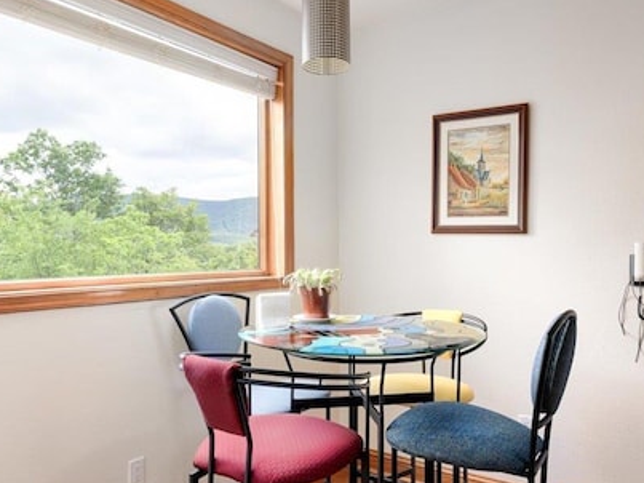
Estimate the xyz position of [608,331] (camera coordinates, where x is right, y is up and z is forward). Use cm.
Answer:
(134, -42, 247)

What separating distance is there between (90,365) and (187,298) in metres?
0.51

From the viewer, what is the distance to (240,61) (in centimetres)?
272

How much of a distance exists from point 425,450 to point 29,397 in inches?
52.3

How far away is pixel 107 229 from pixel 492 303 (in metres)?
1.90

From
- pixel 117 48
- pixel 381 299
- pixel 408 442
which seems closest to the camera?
pixel 408 442

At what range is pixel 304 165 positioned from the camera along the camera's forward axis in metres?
3.11

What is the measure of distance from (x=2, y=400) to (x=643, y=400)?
258cm

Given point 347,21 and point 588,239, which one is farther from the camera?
point 588,239

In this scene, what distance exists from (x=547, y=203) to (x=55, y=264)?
2.22m

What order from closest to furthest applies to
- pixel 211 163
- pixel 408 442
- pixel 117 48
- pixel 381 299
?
1. pixel 408 442
2. pixel 117 48
3. pixel 211 163
4. pixel 381 299

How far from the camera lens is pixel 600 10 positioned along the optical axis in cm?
251

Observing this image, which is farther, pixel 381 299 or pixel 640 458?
pixel 381 299

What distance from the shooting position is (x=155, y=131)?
2442 mm

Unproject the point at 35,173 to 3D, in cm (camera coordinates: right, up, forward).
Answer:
(-105, 25, 201)

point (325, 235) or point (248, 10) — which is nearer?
point (248, 10)

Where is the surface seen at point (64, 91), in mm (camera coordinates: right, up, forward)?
(-985, 573, 2104)

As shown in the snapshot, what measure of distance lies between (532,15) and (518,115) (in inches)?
19.7

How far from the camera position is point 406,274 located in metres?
3.10

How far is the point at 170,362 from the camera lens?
2.32 meters

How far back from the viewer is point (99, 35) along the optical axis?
2151mm

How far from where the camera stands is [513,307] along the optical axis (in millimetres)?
2739

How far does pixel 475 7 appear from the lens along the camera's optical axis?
287 cm
